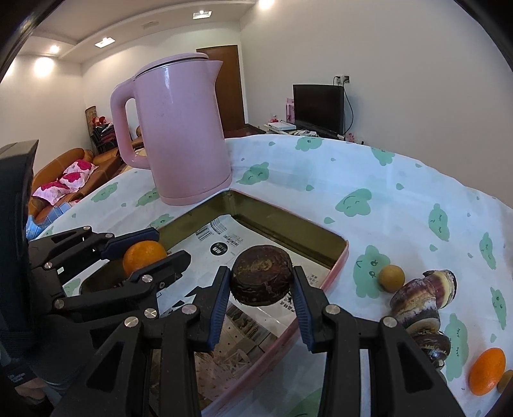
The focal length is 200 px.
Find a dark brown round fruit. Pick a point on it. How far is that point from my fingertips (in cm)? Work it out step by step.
Where the fingertips would meet: pixel (260, 275), depth ≈ 12.9 cm
Dark brown round fruit: pixel (261, 275), depth ≈ 10.4 cm
Ahead = object depth − fingertip depth = 10.4 − 12.9 = -2.5 cm
Right of the fingertips ≈ 0.0 cm
Down from the fingertips ≈ -0.7 cm
Total distance = √(ahead² + right² + down²) = √((-2.5)² + 0.0² + (-0.7)²) = 2.6 cm
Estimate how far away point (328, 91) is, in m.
1.362
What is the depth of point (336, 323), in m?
0.066
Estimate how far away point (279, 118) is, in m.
2.598
